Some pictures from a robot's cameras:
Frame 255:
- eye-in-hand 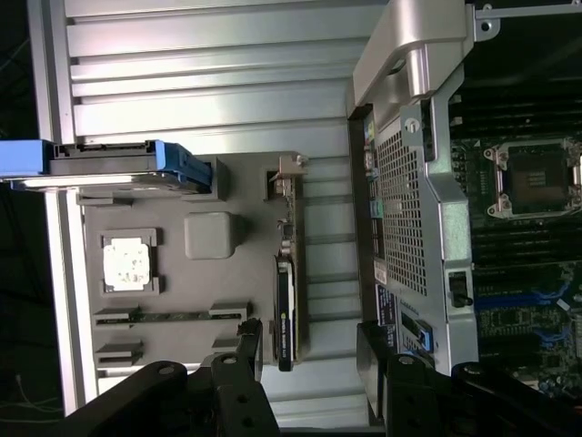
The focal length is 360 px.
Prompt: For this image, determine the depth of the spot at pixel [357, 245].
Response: 0.35 meters

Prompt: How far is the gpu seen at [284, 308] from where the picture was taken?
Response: 0.28 meters

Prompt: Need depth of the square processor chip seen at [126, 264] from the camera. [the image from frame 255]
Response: 0.34 meters

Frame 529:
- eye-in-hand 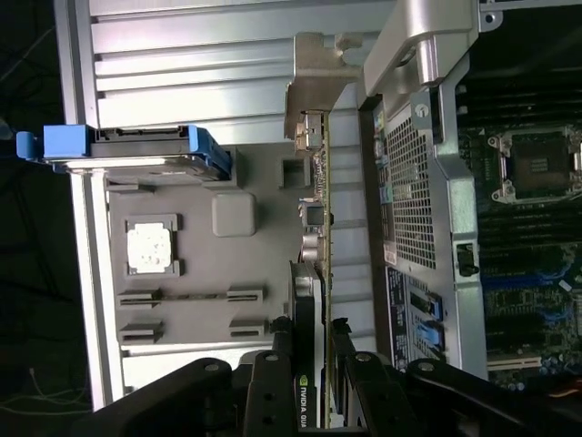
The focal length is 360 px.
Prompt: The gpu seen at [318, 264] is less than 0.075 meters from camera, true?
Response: no

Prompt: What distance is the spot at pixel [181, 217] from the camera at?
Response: 0.38 meters

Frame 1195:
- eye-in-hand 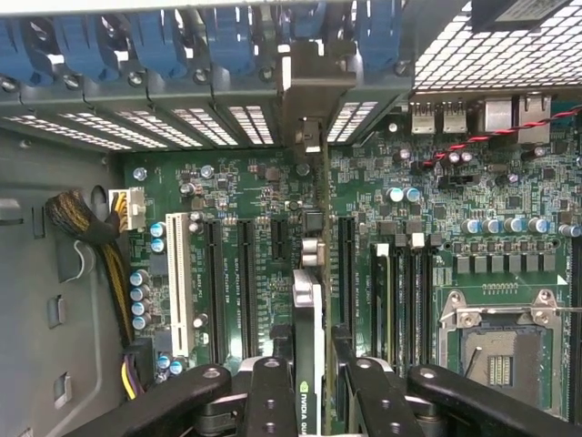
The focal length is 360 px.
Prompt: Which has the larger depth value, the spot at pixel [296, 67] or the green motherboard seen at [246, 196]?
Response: the green motherboard seen at [246, 196]

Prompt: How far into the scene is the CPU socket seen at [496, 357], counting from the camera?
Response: 0.22 meters

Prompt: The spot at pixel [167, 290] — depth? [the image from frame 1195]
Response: 0.22 meters

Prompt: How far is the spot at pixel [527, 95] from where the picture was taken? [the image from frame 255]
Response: 0.34 meters

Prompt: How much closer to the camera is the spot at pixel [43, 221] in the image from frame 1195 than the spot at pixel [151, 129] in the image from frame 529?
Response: 0.07 meters

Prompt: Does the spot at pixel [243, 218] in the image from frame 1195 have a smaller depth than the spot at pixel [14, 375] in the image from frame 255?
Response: yes

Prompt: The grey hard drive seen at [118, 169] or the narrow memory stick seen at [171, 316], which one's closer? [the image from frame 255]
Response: the grey hard drive

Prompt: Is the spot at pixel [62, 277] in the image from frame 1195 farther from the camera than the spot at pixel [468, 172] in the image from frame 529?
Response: no

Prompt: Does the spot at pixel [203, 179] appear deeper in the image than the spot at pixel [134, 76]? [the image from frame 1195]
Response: yes

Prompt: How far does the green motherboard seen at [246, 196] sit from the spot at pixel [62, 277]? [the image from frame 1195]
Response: 0.10 meters

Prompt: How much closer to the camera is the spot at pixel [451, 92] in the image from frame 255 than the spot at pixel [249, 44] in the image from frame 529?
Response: 0.17 meters

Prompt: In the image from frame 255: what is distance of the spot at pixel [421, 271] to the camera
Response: 0.23 meters

